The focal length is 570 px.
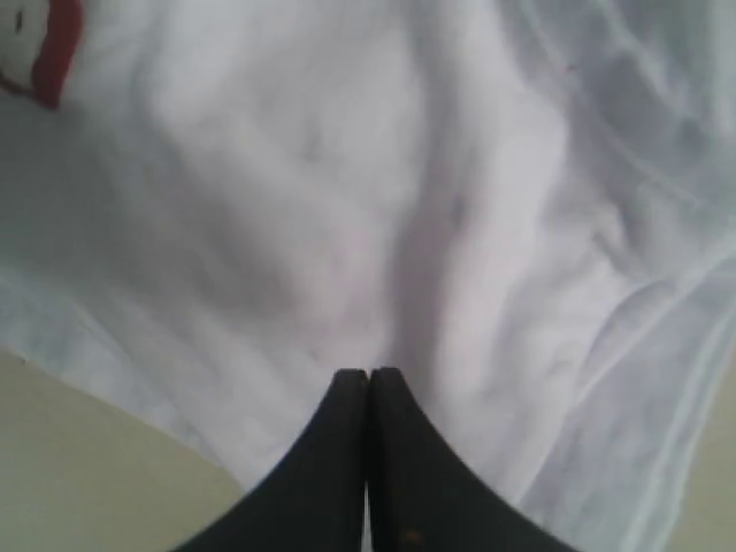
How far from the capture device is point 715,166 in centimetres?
15.7

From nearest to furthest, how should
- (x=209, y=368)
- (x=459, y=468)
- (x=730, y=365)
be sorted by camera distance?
(x=459, y=468) < (x=730, y=365) < (x=209, y=368)

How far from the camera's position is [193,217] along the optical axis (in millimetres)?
188

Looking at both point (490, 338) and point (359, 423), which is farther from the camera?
point (490, 338)

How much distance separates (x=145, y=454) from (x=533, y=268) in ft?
0.53

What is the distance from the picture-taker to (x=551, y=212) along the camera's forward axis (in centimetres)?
16.9

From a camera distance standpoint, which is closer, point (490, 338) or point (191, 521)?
point (490, 338)

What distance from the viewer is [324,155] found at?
175 mm

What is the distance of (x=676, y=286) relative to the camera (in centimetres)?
16.1

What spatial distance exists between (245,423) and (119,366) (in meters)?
0.05

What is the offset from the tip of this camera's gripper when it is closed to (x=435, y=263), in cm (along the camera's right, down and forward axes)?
(2.2, -2.9, 5.6)

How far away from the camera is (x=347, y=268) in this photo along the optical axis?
0.18m

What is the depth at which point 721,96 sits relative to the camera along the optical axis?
0.513 ft

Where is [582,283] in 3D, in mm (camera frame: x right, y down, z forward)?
(64, 9, 168)

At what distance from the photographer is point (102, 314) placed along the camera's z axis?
20.6 cm

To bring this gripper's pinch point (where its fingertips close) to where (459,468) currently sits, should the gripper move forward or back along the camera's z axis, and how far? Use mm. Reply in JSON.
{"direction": "back", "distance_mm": 40}

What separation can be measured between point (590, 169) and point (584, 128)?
0.01 meters

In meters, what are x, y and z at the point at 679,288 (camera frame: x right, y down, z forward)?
(0.088, 0.010, 0.161)

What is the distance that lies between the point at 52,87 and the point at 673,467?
0.763 ft

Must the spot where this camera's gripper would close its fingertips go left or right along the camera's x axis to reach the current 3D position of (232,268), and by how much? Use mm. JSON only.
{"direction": "left", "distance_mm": 44}

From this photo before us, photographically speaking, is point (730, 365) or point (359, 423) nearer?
point (359, 423)

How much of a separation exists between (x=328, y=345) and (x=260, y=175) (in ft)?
0.19

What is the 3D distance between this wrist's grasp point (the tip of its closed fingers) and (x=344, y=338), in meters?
0.06

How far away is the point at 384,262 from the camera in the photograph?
0.18 meters

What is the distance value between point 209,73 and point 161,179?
0.126 feet

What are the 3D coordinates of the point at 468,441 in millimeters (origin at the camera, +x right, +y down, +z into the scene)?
(32, 59, 181)

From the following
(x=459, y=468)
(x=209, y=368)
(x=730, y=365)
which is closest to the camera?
(x=459, y=468)
